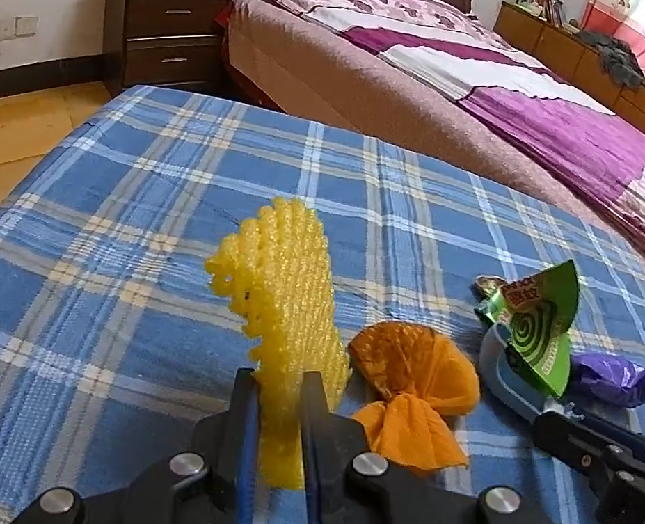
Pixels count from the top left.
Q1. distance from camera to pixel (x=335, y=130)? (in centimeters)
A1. 36.0 centimeters

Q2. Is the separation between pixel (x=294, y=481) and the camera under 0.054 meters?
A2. No

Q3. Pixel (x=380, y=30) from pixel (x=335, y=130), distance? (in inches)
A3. 42.6 inches

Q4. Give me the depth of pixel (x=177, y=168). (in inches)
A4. 10.2 inches

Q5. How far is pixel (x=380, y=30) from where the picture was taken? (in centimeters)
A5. 122.1 centimeters

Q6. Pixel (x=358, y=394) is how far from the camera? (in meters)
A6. 0.177 meters

